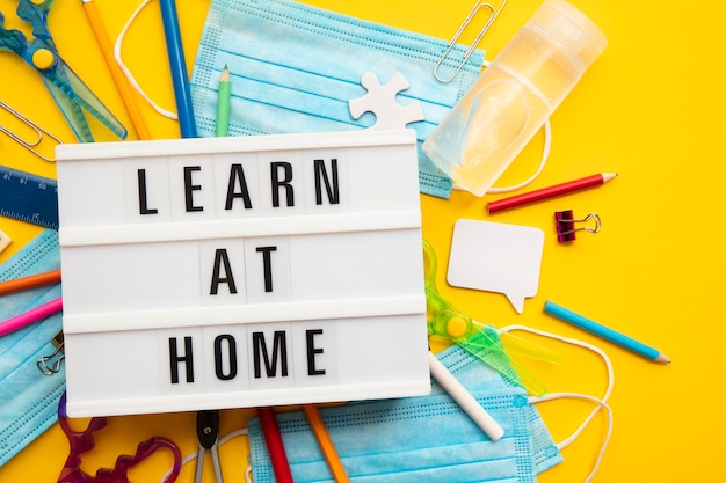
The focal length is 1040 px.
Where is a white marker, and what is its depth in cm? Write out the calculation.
Pixel: (465, 400)
Endpoints: (429, 352), (500, 438)
Size in the image = sqrt((500 - 429)**2 + (438 - 352)**2) = 112 px
Physical size ~ 6.8 cm
Depth = focal length * physical size / size in the image = 1040 * 6.8 / 112 = 63.1 cm
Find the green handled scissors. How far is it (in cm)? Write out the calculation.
Pixel: (480, 334)
Endpoints: (425, 282), (546, 389)
Size in the image = sqrt((546 - 425)**2 + (389 - 282)**2) = 162 px
Physical size ~ 10.1 cm
Depth = focal length * physical size / size in the image = 1040 * 10.1 / 162 = 64.8 cm
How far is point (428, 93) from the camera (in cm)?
65.6
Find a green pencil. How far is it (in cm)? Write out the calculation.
Pixel: (223, 103)
Endpoints: (222, 136), (225, 65)
Size in the image = sqrt((225 - 222)**2 + (136 - 65)**2) = 71 px
Physical size ~ 4.4 cm
Depth = focal length * physical size / size in the image = 1040 * 4.4 / 71 = 64.5 cm
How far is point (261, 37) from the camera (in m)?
0.655
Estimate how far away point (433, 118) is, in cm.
65.5
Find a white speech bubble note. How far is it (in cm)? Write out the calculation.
Pixel: (496, 258)
Endpoints: (451, 246), (538, 271)
Size in the image = sqrt((538 - 451)**2 + (271 - 246)**2) = 91 px
Physical size ~ 5.7 cm
Depth = focal length * physical size / size in the image = 1040 * 5.7 / 91 = 65.1 cm
